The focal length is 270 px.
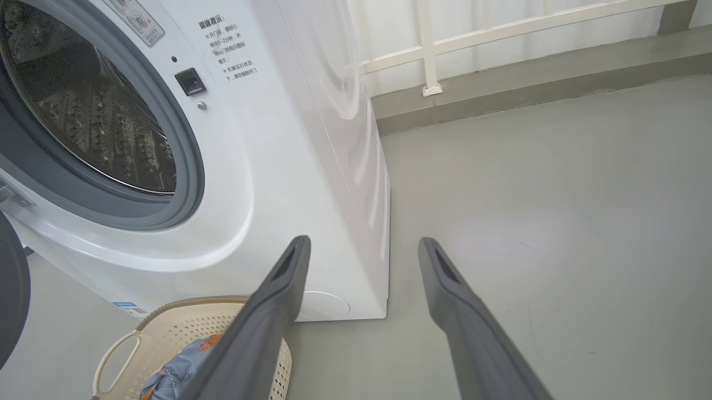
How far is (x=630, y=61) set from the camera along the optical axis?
83.4 cm

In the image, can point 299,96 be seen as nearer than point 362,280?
Yes

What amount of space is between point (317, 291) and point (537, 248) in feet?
1.375

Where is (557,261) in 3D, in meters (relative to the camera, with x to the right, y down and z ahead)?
(0.360, 0.113, 0.490)

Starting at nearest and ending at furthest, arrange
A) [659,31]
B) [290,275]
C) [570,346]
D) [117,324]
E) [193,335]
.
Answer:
[290,275], [570,346], [193,335], [117,324], [659,31]

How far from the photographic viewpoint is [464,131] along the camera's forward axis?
0.928 metres

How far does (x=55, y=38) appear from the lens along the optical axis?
423 millimetres

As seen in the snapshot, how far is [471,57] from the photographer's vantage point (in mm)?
1103

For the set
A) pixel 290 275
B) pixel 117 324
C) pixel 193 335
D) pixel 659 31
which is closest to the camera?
pixel 290 275

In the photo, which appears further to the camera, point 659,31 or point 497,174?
point 659,31

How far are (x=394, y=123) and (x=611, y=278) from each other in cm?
77.5

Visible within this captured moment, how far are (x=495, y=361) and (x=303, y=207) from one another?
28.3 centimetres

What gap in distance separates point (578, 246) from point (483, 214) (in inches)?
7.23

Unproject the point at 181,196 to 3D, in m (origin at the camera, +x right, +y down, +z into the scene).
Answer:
(-0.229, -0.004, 0.355)

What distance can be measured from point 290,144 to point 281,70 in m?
0.069

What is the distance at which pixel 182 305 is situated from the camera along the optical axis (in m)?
0.501

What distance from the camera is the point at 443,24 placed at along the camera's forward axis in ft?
3.145

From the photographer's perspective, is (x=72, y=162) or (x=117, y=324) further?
(x=117, y=324)

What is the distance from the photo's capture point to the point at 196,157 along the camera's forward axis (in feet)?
1.045

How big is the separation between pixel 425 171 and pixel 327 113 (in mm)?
544

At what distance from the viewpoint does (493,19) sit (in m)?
0.926

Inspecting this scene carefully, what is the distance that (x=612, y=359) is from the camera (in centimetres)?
36.0

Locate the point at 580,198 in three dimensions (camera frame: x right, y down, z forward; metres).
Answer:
(0.479, -0.003, 0.581)
